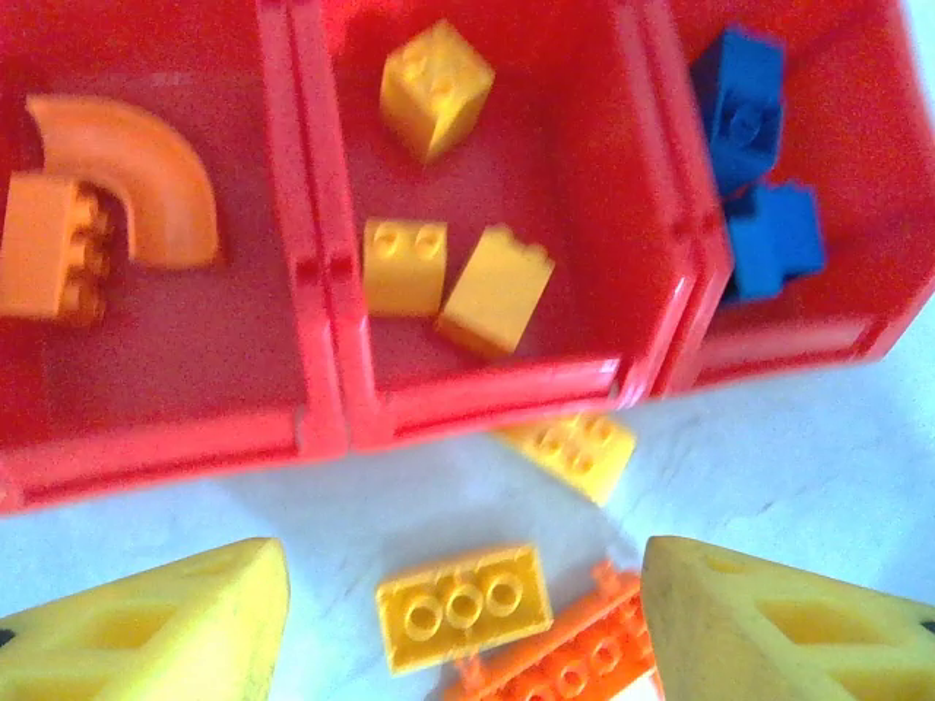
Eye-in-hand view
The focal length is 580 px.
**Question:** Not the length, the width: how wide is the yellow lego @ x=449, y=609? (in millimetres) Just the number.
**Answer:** 34

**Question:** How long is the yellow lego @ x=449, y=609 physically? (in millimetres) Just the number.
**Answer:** 63

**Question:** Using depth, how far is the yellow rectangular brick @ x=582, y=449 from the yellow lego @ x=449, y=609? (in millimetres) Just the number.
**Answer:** 82

